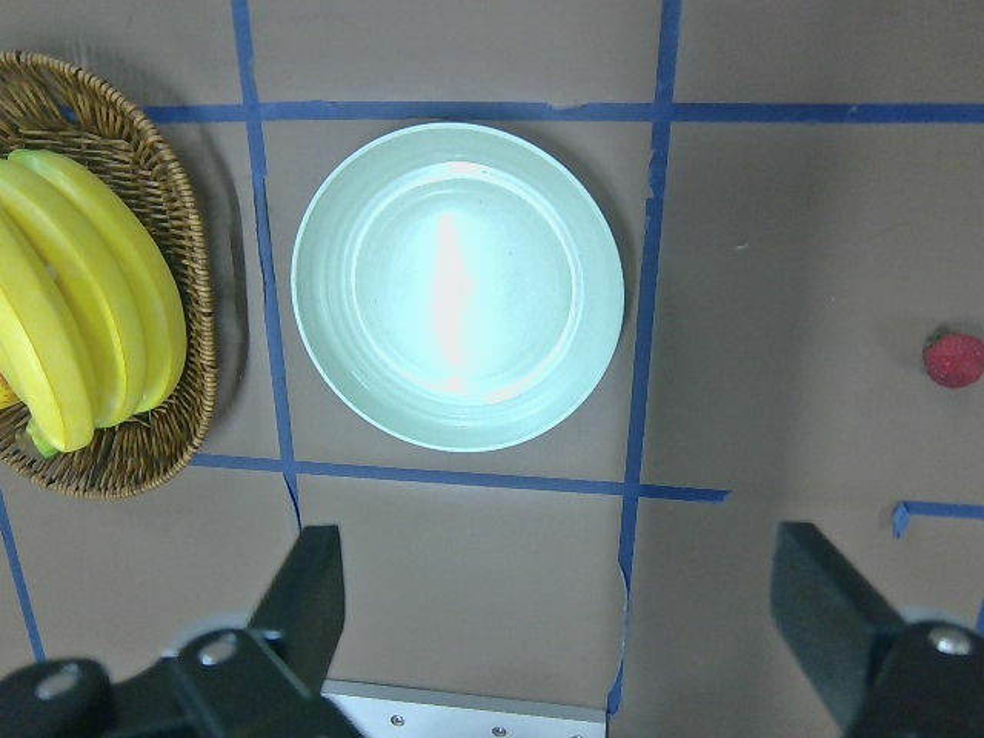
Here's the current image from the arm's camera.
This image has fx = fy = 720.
[INFO] fingertip offset to the plate seen at (458, 288) (m; count left and up and forward as positive): (0.045, 0.028, 0.288)
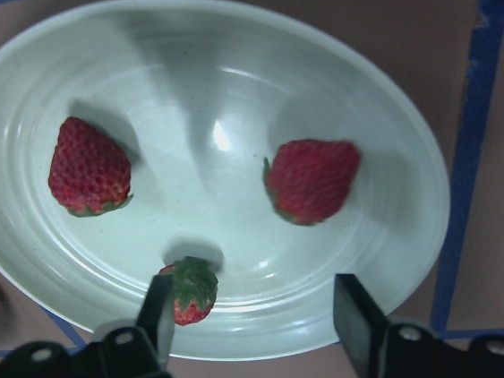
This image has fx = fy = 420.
[INFO] fingertip offset to the plate seen at (200, 84) (m; use signs: + is left and up and forward): (0.020, 0.077, 0.001)
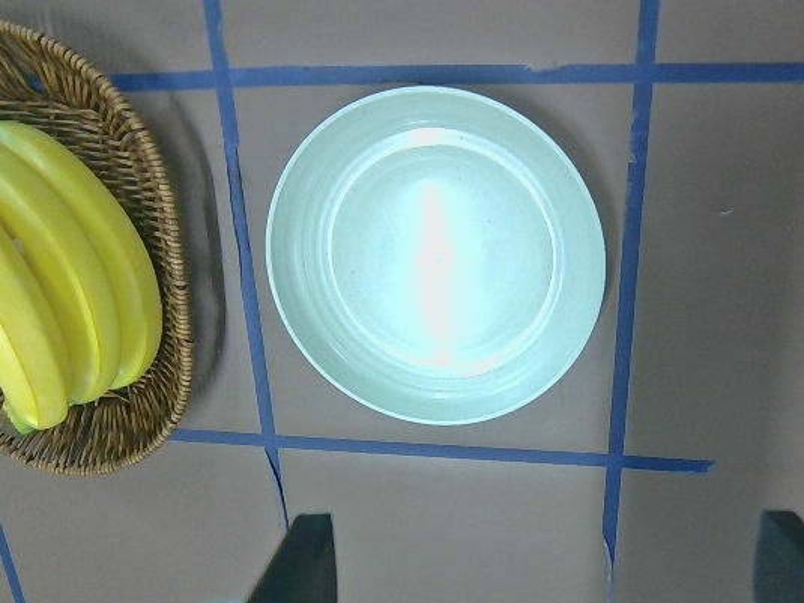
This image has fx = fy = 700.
[INFO] fingertip offset to the plate seen at (436, 241) (m; use signs: + is left and up and forward): (0.050, 0.054, 0.270)
